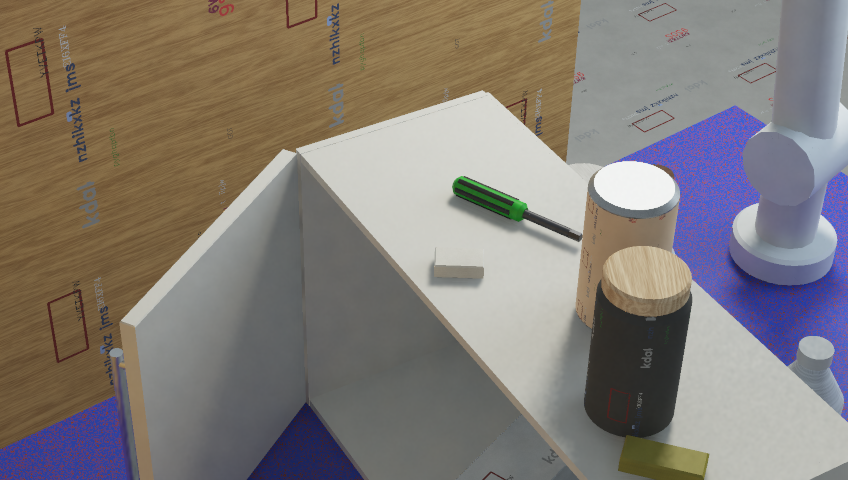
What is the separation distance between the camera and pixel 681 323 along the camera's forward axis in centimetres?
106.7

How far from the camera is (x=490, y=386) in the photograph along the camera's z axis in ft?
5.210

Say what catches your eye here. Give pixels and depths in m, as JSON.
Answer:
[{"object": "block", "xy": [661, 460], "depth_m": 1.094}]

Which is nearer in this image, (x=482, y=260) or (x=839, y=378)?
(x=482, y=260)

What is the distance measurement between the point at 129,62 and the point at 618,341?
86.6 cm

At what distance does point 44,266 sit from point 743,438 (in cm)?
97.2

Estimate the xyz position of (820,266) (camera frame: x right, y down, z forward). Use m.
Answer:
(0.423, 0.028, 1.721)

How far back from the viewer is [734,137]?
6.379 feet

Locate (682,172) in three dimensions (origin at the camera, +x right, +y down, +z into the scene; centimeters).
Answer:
(30.2, -7.9, 188.7)

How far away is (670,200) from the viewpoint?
114.3 centimetres

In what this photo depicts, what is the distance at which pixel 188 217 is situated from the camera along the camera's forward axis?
1.941 metres

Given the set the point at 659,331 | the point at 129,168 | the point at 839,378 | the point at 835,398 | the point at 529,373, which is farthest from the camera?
the point at 129,168

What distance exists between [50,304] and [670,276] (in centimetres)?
100.7

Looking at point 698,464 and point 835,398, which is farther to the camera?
point 835,398

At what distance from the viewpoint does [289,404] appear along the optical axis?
60.51 inches

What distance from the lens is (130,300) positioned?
6.405 feet

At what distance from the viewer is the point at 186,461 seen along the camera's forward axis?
1.361m

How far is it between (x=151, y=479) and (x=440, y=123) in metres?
0.396
